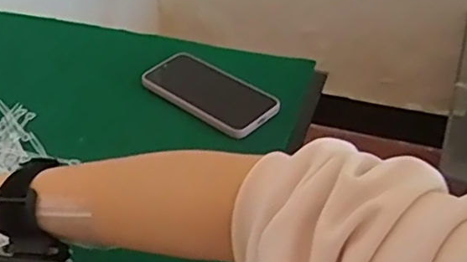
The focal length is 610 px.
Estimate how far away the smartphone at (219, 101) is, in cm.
71.4
